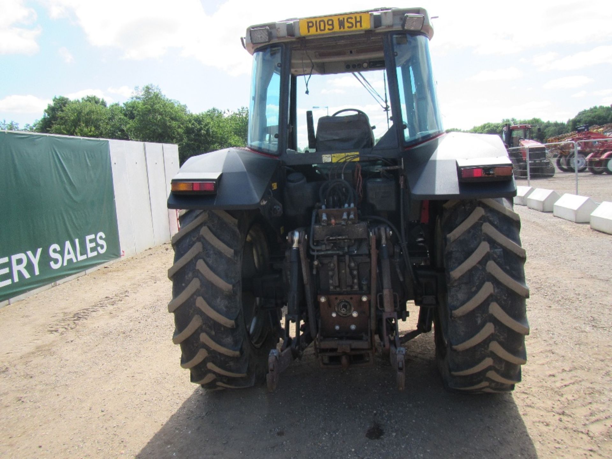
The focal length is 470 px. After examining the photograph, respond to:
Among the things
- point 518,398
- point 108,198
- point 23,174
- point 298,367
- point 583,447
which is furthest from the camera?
point 108,198

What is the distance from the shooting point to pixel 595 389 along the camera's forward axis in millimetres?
3229

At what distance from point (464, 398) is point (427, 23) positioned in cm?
262

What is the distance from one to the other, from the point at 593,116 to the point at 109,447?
186 ft

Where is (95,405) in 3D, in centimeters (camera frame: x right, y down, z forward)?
(-164, 137, 364)

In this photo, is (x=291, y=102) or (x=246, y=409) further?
(x=291, y=102)

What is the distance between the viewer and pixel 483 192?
2.67 meters

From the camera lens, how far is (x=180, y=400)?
3.55 meters

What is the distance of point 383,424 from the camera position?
2.97 metres

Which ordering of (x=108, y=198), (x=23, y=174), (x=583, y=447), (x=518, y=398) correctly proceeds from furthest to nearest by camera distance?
(x=108, y=198) → (x=23, y=174) → (x=518, y=398) → (x=583, y=447)

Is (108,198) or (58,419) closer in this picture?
(58,419)

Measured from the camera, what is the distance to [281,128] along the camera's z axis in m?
3.63

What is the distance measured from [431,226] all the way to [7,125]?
36.6m

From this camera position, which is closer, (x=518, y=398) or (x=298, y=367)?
(x=518, y=398)

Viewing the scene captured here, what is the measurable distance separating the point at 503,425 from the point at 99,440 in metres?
2.61

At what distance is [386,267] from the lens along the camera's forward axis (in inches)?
114

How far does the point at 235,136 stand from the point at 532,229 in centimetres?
2621

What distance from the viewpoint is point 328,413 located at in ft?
10.3

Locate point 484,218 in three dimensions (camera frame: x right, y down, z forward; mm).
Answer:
(1068, -64, 2811)

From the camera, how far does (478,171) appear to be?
2652mm

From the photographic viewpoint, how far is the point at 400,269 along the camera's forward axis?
317cm

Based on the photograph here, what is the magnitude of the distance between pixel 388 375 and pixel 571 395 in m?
1.25

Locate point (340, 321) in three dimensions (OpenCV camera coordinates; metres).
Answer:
(0.22, 0.59, 3.03)
